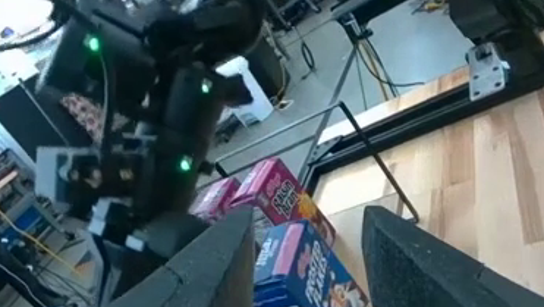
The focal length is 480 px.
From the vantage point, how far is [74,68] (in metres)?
0.307

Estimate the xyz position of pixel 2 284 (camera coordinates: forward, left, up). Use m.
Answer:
(4.268, 2.444, -1.182)

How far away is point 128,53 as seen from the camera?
0.320m

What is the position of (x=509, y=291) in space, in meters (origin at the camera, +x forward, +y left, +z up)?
(0.067, -0.033, -0.019)

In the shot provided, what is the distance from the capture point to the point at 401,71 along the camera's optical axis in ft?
11.480

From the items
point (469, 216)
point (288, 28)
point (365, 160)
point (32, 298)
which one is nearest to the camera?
point (469, 216)

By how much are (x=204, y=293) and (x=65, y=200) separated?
262mm

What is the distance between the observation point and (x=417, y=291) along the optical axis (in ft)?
0.250

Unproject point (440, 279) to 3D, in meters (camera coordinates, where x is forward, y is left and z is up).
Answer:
(0.070, -0.025, -0.019)

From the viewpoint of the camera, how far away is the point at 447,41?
3405 millimetres

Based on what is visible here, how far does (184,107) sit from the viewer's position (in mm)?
342

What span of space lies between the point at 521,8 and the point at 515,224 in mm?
287

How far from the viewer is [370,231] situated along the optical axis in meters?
0.099

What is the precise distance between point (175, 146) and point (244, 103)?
8.4 centimetres

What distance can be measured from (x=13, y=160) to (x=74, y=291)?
239.9cm

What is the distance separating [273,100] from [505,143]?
416.6cm

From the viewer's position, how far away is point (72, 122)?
18.787ft

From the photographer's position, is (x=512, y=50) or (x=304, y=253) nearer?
(x=304, y=253)

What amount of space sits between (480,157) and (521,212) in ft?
0.414

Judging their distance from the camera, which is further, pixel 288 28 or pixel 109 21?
pixel 288 28

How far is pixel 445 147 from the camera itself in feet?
2.189

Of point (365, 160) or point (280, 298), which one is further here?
point (365, 160)

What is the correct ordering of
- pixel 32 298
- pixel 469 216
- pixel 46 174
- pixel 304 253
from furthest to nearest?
pixel 32 298
pixel 469 216
pixel 304 253
pixel 46 174
